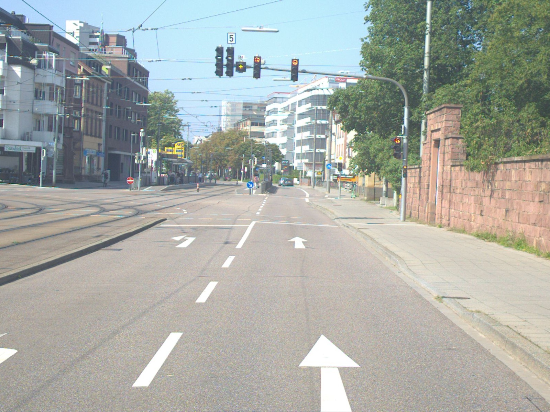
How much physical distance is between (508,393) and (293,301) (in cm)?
657

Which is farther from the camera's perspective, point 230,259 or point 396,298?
point 230,259

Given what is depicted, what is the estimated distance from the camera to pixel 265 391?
342 inches

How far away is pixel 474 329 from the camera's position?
40.7 feet

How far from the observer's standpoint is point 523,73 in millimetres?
42082

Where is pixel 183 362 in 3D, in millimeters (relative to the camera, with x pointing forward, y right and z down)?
(10145, -787, 1335)

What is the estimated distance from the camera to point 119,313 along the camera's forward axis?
1369 cm

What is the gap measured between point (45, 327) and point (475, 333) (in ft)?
14.7

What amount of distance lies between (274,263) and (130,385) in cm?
1329

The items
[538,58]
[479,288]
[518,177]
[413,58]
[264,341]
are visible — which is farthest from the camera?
[413,58]

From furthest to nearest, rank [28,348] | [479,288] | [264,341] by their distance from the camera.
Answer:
[479,288] > [264,341] > [28,348]

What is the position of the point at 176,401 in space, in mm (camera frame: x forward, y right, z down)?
(8245, -686, 1358)

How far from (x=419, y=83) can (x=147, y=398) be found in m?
46.3

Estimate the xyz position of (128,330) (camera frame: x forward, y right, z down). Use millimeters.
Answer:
(12225, -1523, 1283)

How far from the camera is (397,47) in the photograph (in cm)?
5628

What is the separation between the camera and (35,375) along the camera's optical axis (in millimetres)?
9392

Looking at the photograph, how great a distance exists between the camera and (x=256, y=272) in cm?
1971

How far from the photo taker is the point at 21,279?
17535 millimetres

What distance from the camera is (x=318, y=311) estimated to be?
14.0 meters

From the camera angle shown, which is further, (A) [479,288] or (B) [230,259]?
(B) [230,259]

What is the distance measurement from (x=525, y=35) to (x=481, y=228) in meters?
14.5

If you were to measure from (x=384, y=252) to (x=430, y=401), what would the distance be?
55.4ft

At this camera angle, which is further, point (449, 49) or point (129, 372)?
point (449, 49)
